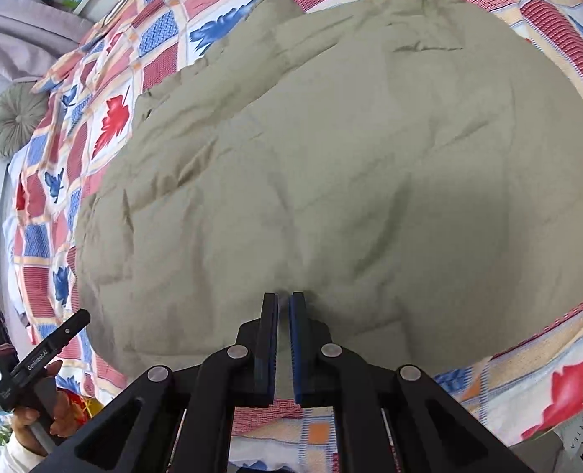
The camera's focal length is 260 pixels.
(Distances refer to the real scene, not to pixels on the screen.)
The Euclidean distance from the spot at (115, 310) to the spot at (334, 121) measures twenty-four centimetres.
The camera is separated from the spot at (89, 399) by thirty-seven centimetres.
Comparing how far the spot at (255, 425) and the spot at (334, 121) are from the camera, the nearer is the spot at (334, 121).
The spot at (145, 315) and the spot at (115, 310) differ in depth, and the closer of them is the spot at (145, 315).
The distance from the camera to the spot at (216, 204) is fifteen centimetres.
